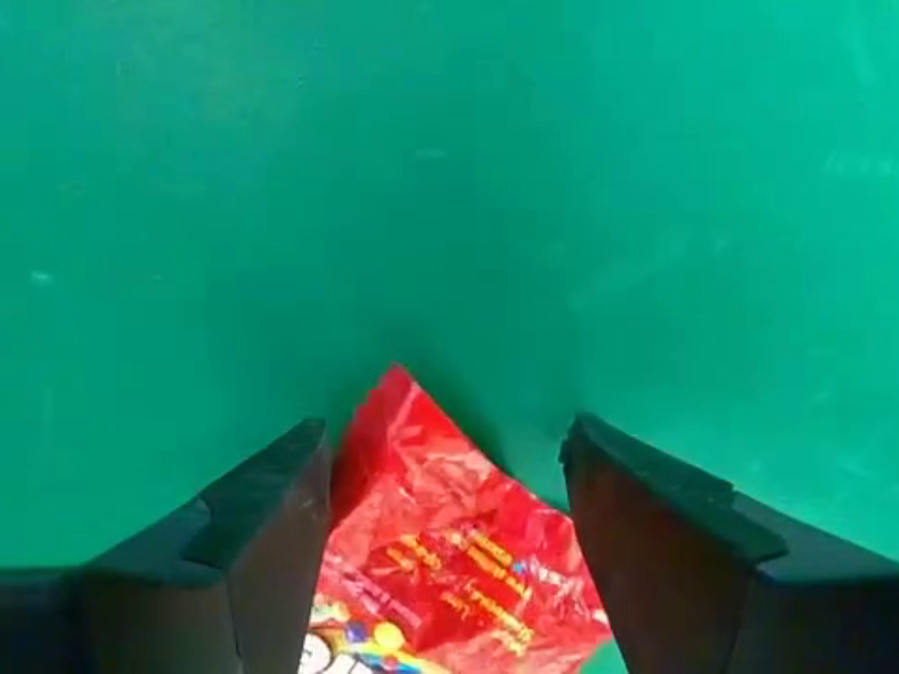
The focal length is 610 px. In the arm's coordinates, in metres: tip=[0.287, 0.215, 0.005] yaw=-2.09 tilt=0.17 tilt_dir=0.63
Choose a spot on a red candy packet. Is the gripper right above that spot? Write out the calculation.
Red candy packet: at (441, 543)
Going straight down, the gripper lands at: (456, 439)
Gap right in the picture ≈ -0.002 m
Gap up in the picture ≈ -0.017 m
Picture right, in the arm's axes = (cos(yaw), sin(yaw)) = (cos(-2.09), sin(-2.09)) = (-0.496, -0.868)
Picture up, in the arm's axes = (-sin(yaw), cos(yaw)) = (0.868, -0.496)
Move = gap right × picture right + gap up × picture up = -0.002 × (-0.496, -0.868) + (-0.017) × (0.868, -0.496) = (-0.014, 0.010) m
Goal = tip + move = (0.287, 0.215) + (-0.014, 0.010) = (0.273, 0.225) m
Length of the move = √((-0.014)² + 0.010²) = 0.017 m
Lined up (within 0.02 m)? 0.017 < 0.02, so yes
